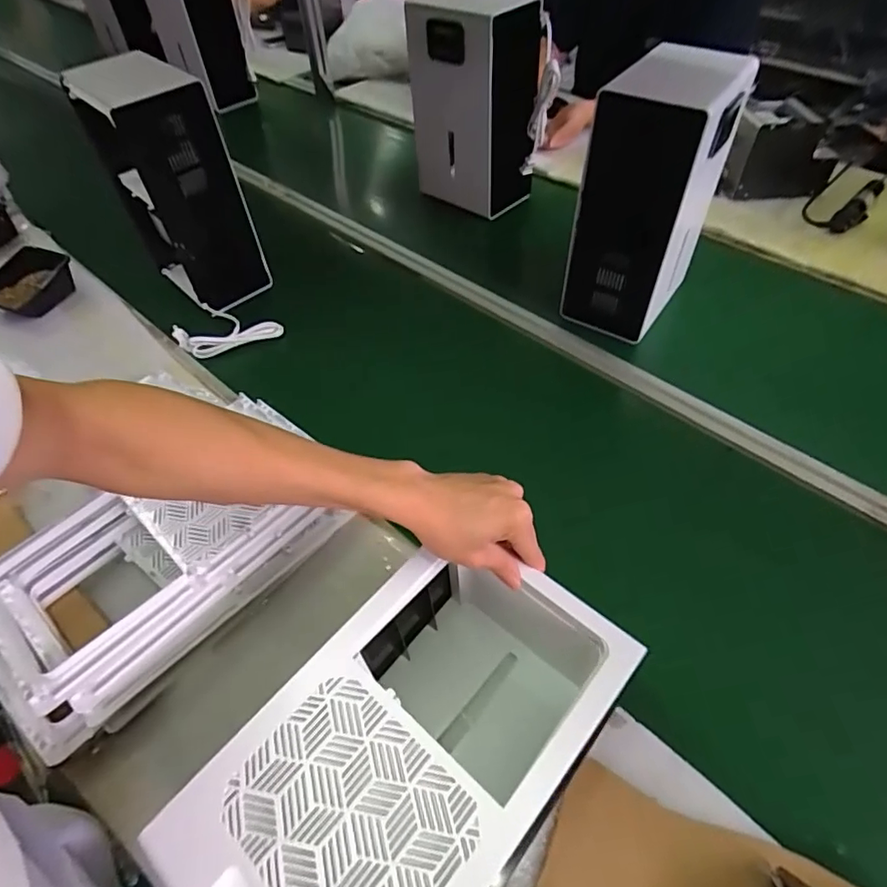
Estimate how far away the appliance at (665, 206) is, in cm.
83.8
